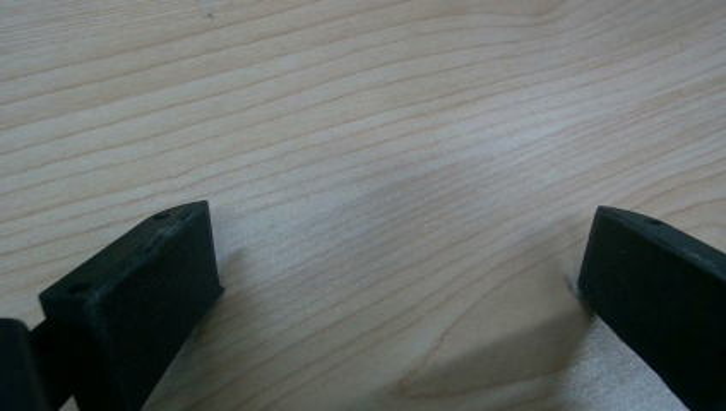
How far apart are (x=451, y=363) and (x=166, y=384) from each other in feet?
0.23

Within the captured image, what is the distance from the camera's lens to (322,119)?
12.0 centimetres

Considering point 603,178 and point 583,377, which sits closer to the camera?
point 583,377

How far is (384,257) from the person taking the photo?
10.2 cm

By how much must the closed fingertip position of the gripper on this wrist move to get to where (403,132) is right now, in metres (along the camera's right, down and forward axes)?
(0.003, -0.031, 0.005)

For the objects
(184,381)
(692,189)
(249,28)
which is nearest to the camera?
(184,381)

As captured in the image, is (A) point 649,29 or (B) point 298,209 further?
(A) point 649,29

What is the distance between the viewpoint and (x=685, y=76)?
0.13 m

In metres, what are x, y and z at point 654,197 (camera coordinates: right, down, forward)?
(0.087, -0.002, 0.110)

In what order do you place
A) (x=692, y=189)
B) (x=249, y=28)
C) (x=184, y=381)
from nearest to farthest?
1. (x=184, y=381)
2. (x=692, y=189)
3. (x=249, y=28)

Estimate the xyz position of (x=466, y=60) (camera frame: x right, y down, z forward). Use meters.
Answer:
(0.036, -0.051, 0.131)

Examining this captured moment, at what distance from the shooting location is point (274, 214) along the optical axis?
10.7cm

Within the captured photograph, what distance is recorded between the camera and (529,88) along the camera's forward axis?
0.413 ft

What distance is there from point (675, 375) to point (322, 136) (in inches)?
3.94

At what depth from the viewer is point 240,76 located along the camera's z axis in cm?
12.7

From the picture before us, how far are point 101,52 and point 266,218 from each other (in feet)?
0.30

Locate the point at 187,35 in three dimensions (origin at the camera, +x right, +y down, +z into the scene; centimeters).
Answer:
(-6.4, -6.2, 13.4)

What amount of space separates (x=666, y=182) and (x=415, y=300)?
8.6cm

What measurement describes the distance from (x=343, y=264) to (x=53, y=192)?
0.09 m

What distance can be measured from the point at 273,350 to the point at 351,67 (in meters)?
0.09

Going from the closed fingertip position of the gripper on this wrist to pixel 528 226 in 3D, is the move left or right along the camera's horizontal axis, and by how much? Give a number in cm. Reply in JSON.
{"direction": "right", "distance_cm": 3.7}

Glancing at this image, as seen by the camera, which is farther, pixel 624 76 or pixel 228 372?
pixel 624 76

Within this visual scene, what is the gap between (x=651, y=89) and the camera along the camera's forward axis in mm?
126

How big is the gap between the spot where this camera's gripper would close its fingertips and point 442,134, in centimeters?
3.4

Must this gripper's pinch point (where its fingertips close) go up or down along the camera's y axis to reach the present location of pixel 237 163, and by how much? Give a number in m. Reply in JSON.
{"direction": "up", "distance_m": 0.020}

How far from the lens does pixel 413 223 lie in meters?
0.11

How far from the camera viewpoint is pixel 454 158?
11.5 centimetres
